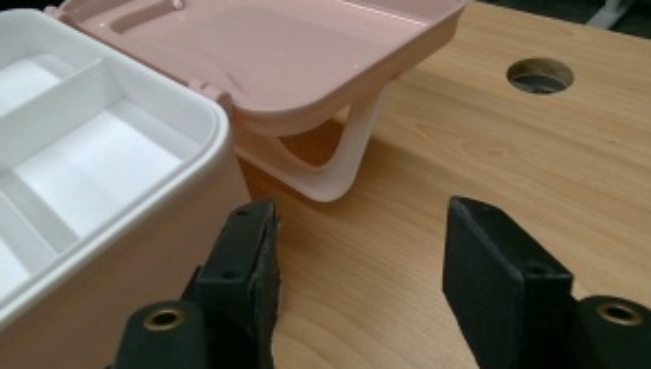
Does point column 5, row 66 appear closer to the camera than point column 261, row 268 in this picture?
No

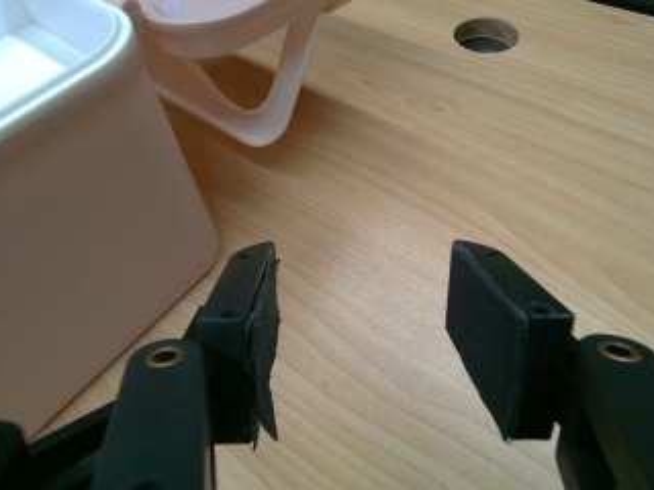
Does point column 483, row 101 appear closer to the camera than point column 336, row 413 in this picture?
No

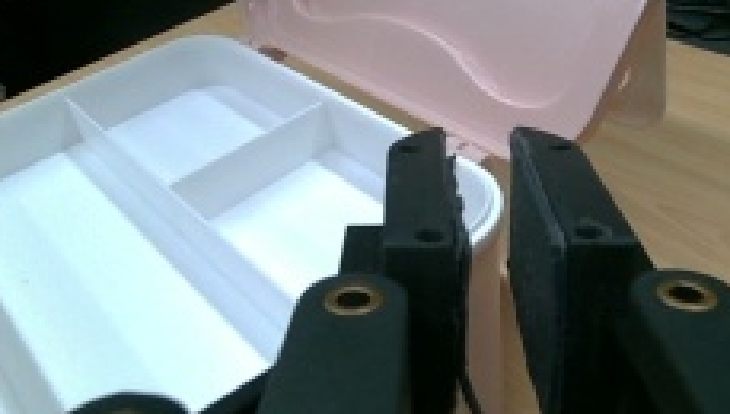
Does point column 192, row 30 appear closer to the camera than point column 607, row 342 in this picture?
No

